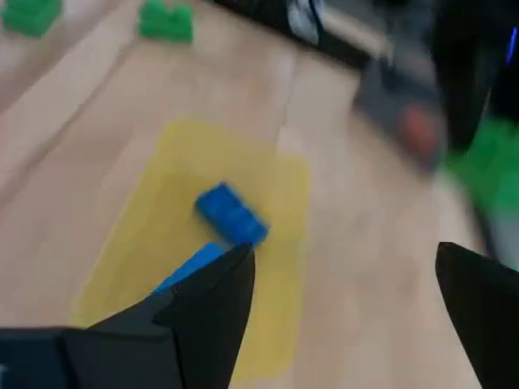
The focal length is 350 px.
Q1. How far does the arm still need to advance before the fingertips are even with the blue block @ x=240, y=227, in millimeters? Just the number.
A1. 175

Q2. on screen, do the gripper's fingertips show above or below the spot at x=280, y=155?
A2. below

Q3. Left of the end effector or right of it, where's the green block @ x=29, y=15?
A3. left

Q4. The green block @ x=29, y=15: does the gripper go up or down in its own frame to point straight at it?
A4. up

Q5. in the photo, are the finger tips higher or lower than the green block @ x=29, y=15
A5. lower

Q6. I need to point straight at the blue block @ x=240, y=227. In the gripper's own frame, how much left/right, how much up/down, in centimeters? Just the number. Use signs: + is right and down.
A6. (-7.1, 7.4)

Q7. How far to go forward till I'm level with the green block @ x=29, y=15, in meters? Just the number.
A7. 0.274

